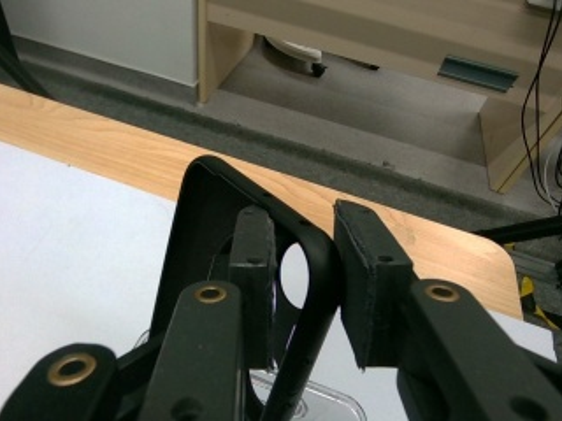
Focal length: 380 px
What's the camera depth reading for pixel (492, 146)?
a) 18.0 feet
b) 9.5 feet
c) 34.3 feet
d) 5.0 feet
d) 5.0 feet
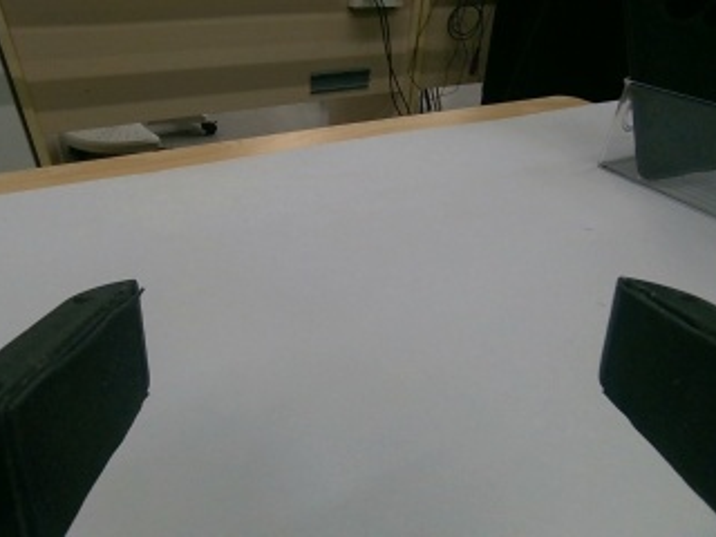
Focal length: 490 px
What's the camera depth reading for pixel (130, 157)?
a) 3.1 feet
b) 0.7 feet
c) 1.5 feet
c) 1.5 feet
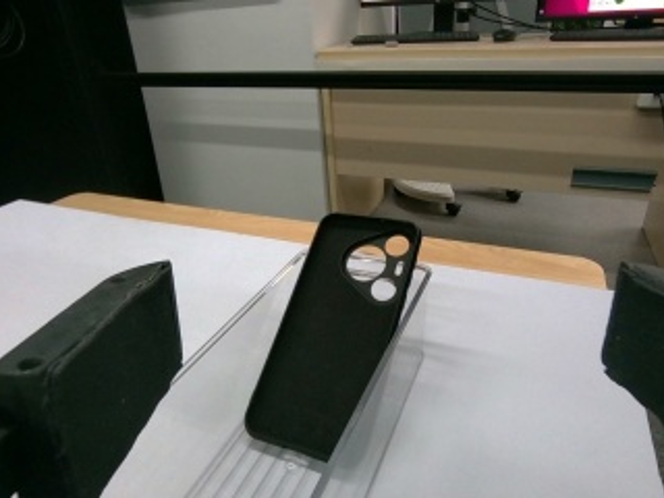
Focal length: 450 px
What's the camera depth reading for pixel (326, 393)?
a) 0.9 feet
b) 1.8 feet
a) 0.9 feet
